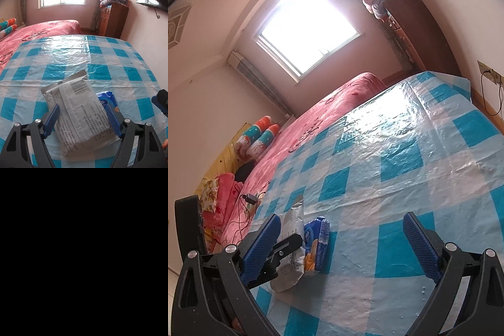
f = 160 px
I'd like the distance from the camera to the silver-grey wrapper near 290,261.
Roughly 0.16 meters

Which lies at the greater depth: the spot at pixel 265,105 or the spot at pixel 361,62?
The spot at pixel 265,105

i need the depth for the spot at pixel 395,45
Roughly 1.64 meters

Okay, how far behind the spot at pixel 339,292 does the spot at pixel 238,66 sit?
Roughly 2.16 meters

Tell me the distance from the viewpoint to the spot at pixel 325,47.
Roughly 2.08 meters

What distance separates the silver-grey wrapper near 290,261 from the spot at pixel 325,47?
Roughly 2.86 meters

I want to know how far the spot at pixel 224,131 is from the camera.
Roughly 2.17 meters

